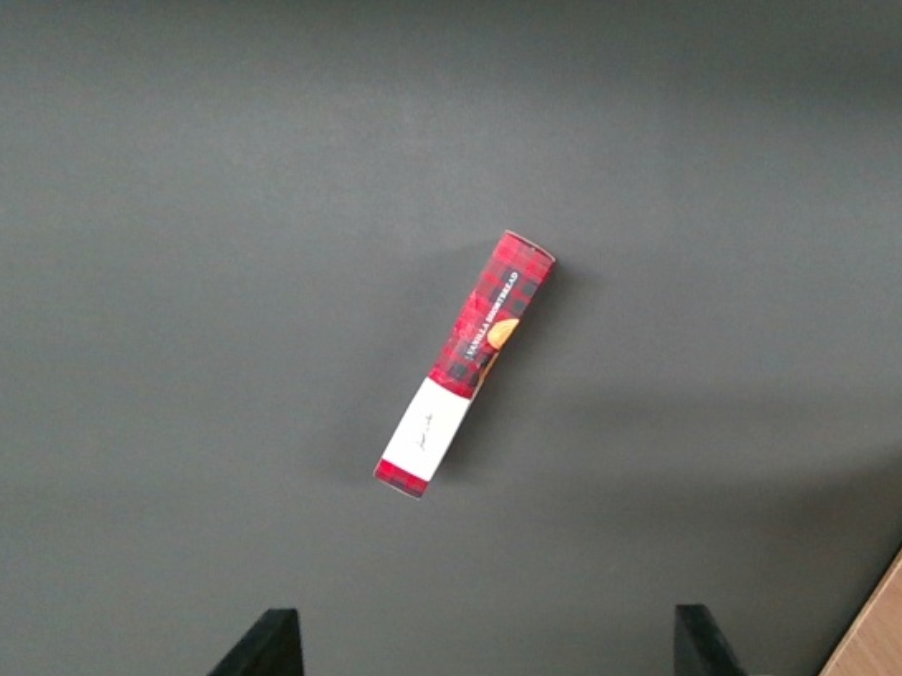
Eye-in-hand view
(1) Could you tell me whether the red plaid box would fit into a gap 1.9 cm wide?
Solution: No
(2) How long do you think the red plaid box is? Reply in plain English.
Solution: Probably 21.2 cm.
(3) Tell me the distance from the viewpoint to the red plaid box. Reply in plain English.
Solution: 46.4 cm from the camera.
